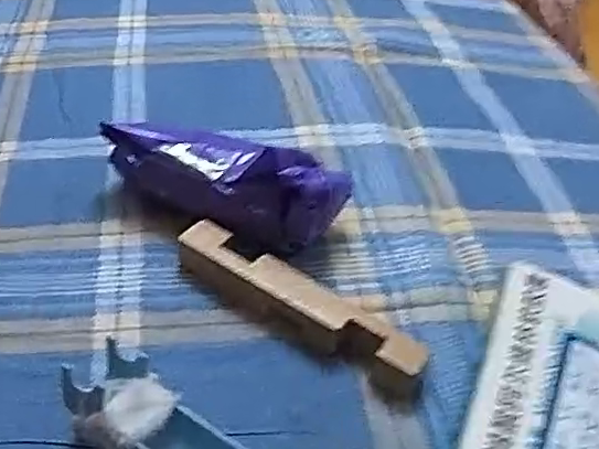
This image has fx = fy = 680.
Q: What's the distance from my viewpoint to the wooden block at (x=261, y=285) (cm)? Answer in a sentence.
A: In camera coordinates, the wooden block at (x=261, y=285) has a depth of 17.8 cm.
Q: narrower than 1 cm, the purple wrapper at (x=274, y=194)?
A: no
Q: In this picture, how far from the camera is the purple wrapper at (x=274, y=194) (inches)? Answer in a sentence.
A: The range from the camera to the purple wrapper at (x=274, y=194) is 7.3 in.
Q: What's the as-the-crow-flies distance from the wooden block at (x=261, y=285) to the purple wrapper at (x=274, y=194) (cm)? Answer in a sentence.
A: A straight line from the wooden block at (x=261, y=285) to the purple wrapper at (x=274, y=194) would be 2.6 cm long.
